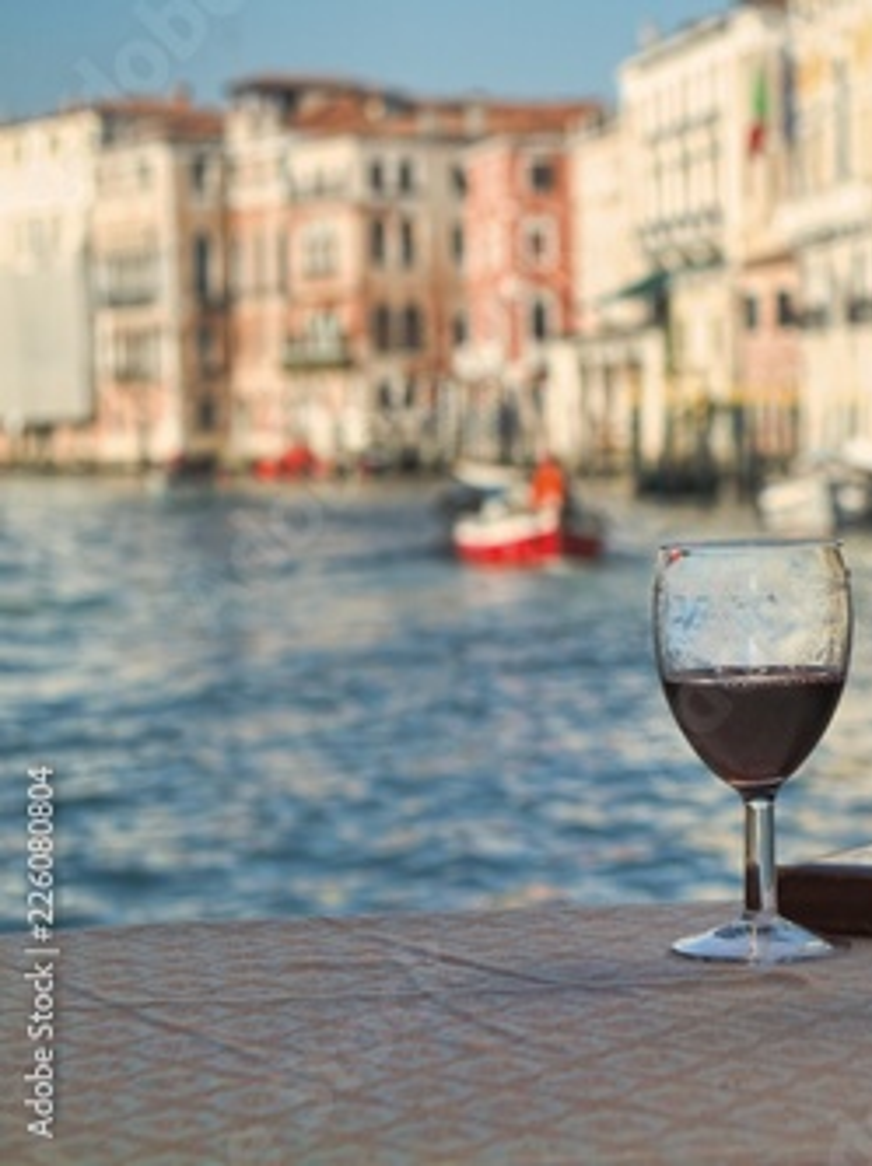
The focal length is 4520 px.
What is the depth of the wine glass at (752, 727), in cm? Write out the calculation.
Edge pixels: (752, 541), (752, 962)
True span ≈ 15.3 cm
Span in the image = 962 − 541 = 421 px
Distance from the camera = focal length × true span ÷ span in the image = 4520 × 15.3 ÷ 421 = 164.3 cm
